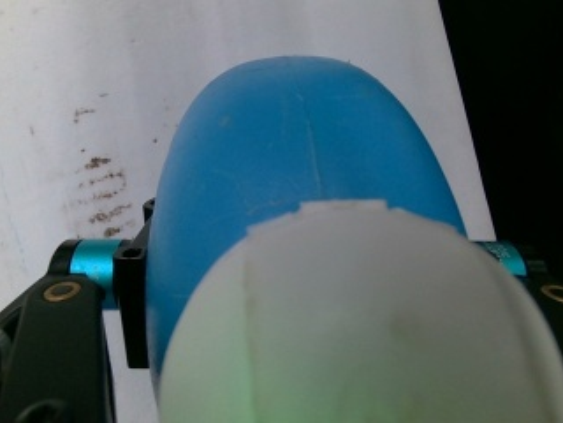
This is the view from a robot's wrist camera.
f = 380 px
In this photo, of point column 474, row 39 and point column 257, row 46, the more distant one is point column 474, row 39.
The real-world distance between point column 85, row 328 and point column 428, row 99 is approximately 246 mm.
The z-distance from the camera to point column 85, row 328 is 71 mm.
The actual distance between point column 106, row 163 and point column 257, row 46 is close to 123 mm.
